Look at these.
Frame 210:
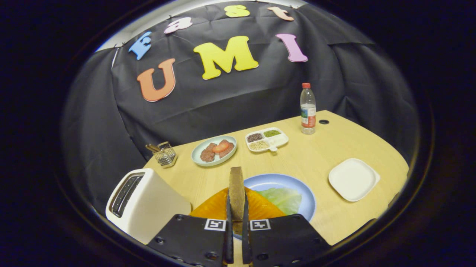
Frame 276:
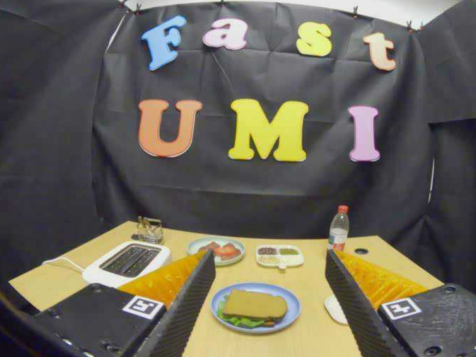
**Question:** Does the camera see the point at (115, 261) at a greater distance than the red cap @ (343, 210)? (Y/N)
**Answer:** N

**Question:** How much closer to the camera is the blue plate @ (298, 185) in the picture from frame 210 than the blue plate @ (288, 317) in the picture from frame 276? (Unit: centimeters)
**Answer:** 18.0 cm

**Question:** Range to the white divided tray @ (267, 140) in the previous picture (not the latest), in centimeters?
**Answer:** ~46.0 cm

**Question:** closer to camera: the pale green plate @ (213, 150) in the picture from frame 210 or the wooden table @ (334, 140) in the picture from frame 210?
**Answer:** The wooden table

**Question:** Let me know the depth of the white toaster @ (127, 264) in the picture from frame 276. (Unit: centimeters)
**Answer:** ~37.4 cm

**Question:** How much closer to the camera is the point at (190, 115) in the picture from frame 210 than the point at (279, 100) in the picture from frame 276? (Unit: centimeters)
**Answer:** 28.0 cm

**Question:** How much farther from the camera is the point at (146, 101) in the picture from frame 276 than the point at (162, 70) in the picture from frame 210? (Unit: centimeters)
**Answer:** 47.9 cm

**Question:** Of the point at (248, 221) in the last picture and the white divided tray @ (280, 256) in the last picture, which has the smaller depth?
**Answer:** The white divided tray @ (280, 256) in the last picture

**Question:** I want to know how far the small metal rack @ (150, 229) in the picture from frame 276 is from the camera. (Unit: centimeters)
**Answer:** ~73.0 cm

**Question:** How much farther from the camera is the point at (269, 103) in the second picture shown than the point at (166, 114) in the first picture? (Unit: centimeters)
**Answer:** 31.6 cm

